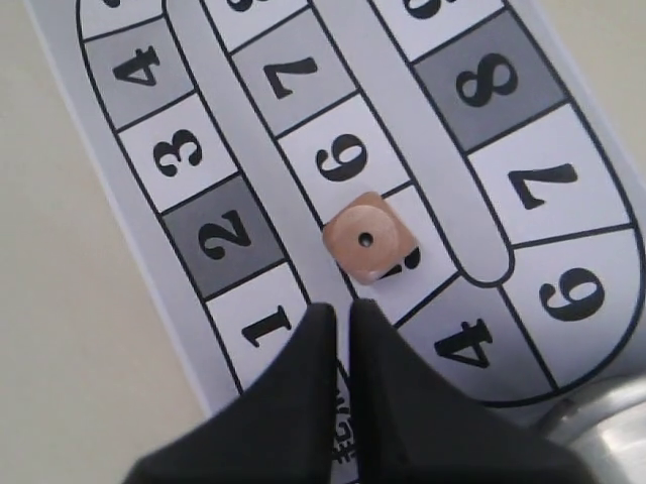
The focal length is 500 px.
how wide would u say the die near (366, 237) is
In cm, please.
2.9
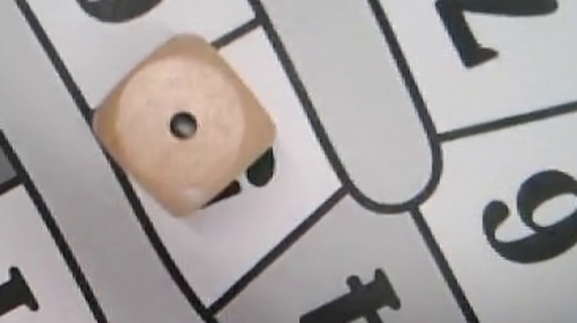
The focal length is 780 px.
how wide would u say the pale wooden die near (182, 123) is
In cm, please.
2.8
